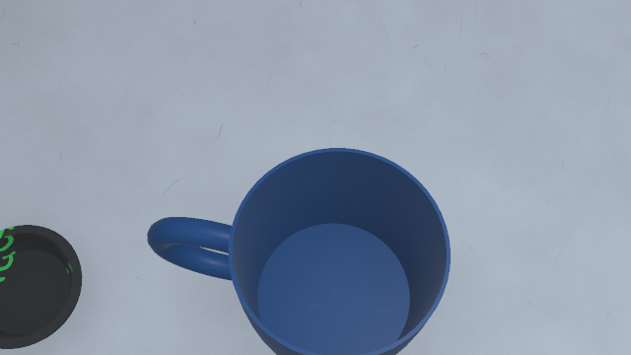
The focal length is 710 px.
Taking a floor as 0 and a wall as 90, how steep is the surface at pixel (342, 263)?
0 degrees
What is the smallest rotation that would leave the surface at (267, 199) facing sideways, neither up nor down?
1 degree
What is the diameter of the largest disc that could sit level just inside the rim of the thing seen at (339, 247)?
71mm
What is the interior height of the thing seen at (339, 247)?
63mm
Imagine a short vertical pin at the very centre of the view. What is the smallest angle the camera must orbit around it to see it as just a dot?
24 degrees
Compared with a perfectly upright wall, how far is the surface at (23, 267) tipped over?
90 degrees
